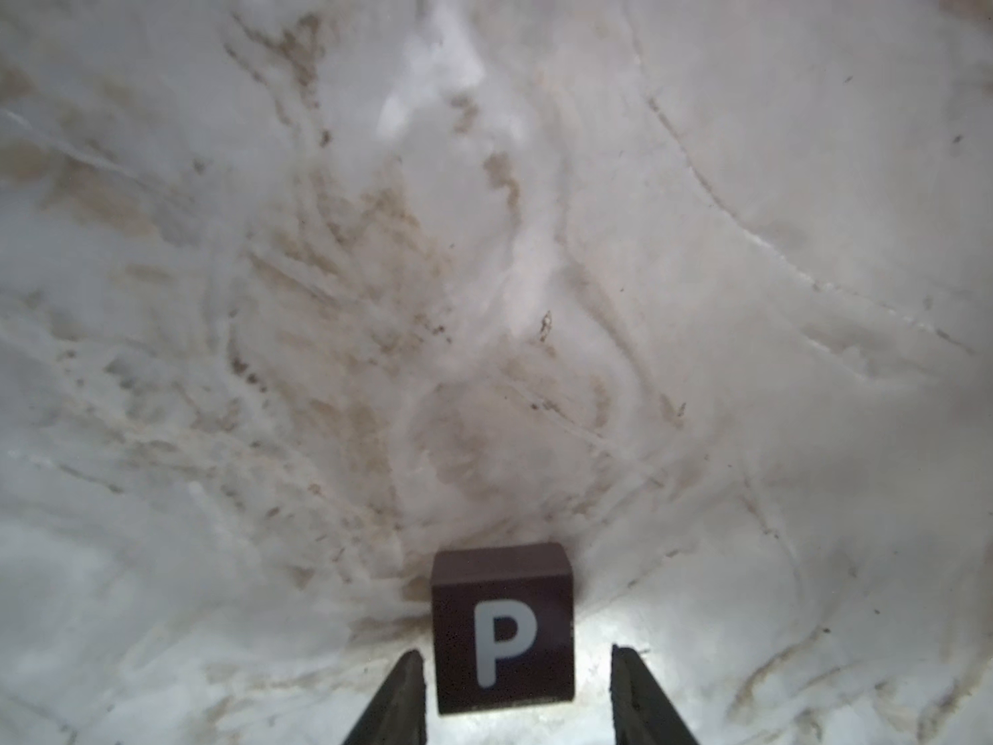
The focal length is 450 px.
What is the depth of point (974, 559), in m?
0.12
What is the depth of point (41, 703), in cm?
10.0
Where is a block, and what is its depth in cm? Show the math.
Location: (502, 592)
Edge pixels: (433, 631), (573, 624)
Span in pixels = √((573 − 433)² + (631 − 624)²) = 140 px
Physical span ≈ 2.9 cm
Depth = focal length × physical span / span in pixels = 450 × 2.9 / 140 = 9.3 cm
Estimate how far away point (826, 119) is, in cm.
10.3
